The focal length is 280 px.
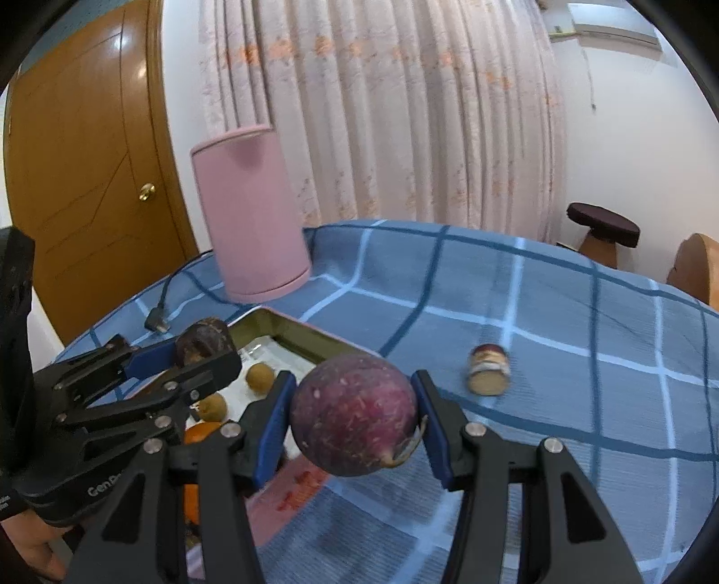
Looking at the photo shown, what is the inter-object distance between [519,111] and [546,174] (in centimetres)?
53.8

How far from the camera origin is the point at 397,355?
9.78 inches

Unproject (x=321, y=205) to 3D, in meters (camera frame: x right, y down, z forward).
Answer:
(-0.116, -0.397, 1.008)

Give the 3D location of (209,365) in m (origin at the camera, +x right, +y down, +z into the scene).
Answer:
(-0.074, 0.030, 0.129)

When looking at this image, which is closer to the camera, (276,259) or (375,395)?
(375,395)

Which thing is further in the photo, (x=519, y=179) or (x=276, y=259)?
(x=519, y=179)

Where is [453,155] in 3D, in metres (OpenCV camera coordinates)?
(0.484, -0.722, 1.091)

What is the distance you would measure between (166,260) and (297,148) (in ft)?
2.151

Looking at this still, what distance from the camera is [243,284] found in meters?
0.349

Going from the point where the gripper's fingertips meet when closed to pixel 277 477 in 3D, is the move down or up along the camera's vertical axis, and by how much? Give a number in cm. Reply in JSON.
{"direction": "down", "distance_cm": 4.8}

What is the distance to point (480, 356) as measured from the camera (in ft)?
0.637

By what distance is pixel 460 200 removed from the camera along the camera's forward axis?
1.195 m

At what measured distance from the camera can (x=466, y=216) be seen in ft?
4.154

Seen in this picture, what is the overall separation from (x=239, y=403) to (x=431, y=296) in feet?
0.767

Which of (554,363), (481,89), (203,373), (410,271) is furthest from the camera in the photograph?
(481,89)

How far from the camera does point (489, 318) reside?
0.867 feet

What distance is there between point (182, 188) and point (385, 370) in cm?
107.2

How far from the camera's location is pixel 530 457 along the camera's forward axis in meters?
0.061

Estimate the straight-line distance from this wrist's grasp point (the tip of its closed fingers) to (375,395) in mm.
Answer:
43

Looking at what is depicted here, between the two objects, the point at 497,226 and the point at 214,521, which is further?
the point at 497,226

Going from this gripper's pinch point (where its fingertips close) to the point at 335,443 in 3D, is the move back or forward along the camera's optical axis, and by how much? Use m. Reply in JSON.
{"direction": "back", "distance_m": 0.047}

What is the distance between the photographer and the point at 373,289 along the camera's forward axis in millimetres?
349

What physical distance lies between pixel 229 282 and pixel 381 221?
0.240 metres

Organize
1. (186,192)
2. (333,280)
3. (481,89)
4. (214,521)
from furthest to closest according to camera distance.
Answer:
1. (481,89)
2. (186,192)
3. (333,280)
4. (214,521)

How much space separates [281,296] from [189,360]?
0.745 ft

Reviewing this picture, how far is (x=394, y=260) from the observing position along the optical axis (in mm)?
350

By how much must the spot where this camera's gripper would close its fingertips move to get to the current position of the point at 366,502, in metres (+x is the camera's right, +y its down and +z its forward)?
(0.008, 0.085, 0.011)
